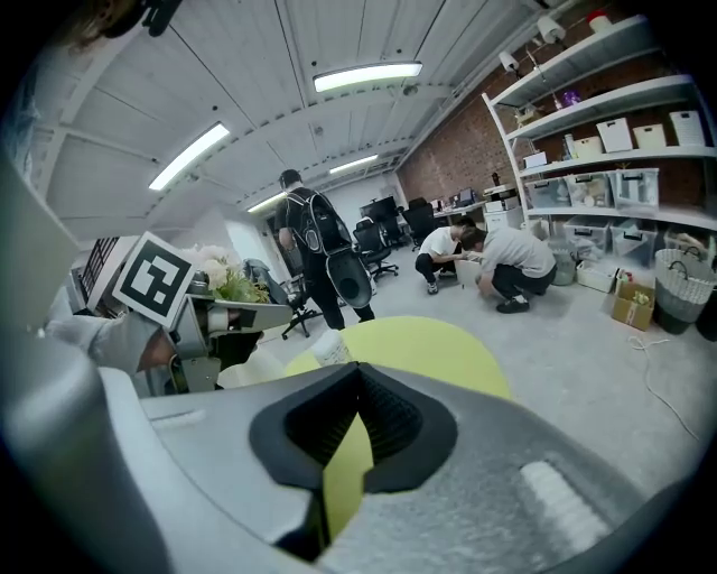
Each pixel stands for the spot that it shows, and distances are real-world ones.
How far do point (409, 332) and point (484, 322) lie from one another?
1152mm

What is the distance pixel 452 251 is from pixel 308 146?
3.244 m

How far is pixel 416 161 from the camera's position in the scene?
3.974m

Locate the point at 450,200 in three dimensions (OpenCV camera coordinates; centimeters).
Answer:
(211.9, -188.5, 334.5)

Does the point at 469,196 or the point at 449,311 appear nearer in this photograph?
the point at 449,311

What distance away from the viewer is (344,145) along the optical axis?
320.6cm

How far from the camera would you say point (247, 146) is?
1.954 m

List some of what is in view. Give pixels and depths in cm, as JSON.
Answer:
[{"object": "white container", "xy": [328, 349], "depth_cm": 32.1}]

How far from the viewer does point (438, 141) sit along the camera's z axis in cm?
282.1

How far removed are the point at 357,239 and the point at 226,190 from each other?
10.027ft

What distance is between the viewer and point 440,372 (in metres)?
0.256

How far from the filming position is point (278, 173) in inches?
130.09

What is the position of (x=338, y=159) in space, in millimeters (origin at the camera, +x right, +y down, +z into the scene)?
(-459, -3107, 3719)

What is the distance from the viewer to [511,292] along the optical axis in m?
1.045

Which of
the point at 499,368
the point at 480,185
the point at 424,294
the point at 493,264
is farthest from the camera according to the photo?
the point at 480,185

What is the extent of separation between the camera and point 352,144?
3.269 metres

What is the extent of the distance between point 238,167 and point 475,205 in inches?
165.92

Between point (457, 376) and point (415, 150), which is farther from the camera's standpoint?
point (415, 150)
